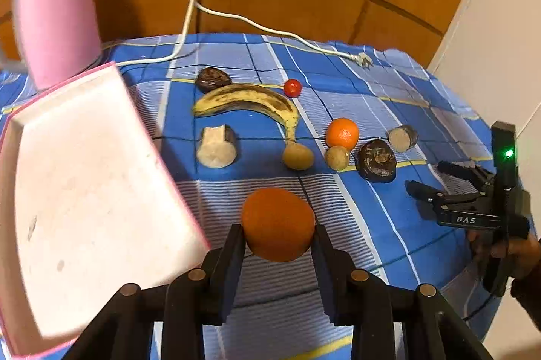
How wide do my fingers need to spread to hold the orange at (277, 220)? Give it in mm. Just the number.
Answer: 36
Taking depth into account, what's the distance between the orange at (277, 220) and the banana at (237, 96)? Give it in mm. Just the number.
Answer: 177
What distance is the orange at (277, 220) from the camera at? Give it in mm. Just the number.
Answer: 108
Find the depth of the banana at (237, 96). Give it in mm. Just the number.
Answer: 244
